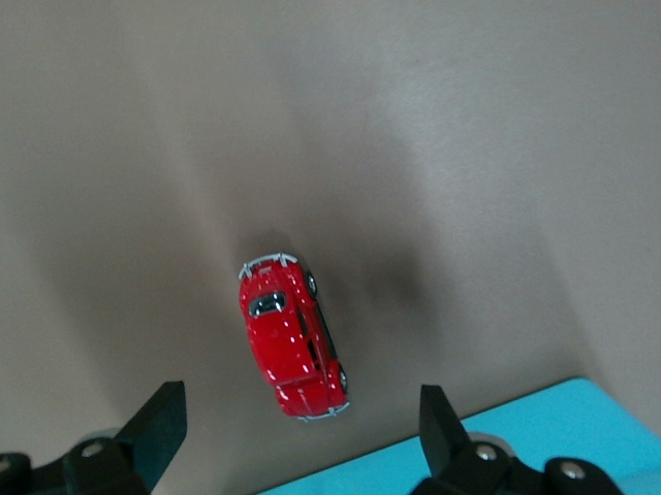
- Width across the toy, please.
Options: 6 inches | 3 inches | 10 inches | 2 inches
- 2 inches
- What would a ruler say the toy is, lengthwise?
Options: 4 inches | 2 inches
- 4 inches
